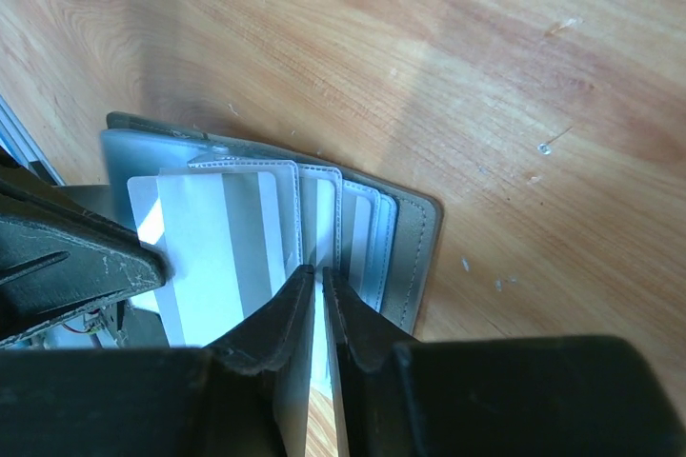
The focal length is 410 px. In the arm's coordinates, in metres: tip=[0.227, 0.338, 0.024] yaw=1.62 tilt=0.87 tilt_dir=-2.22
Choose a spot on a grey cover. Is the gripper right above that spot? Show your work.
Grey cover: pixel (417, 207)
Going straight down, the gripper lands at: (338, 261)
Gap right in the image ≈ 0.035 m
Gap up in the image ≈ 0.030 m
Image right, in the arm's axes = (cos(yaw), sin(yaw)) = (cos(1.62), sin(1.62)) = (-0.049, 0.999)
Image up, in the arm's axes = (-sin(yaw), cos(yaw)) = (-0.999, -0.049)
Move = gap right · image right + gap up · image up = 0.035 · (-0.049, 0.999) + 0.030 · (-0.999, -0.049) = (-0.032, 0.033) m
New position = tip + move = (0.227, 0.338) + (-0.032, 0.033) = (0.195, 0.371) m
Distance to move = √((-0.032)² + 0.033²) = 0.046 m
Lined up (within 0.02 m)? 0.046 ≥ 0.02, so no
